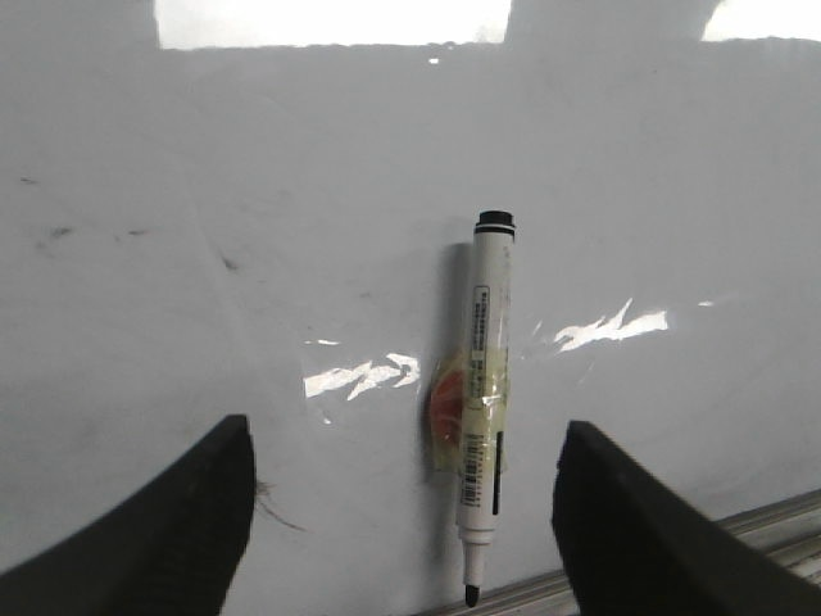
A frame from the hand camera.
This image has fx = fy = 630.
> Is the gap between the fingertips and the marker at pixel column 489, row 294 smaller than 20 centimetres? Return a boolean.
true
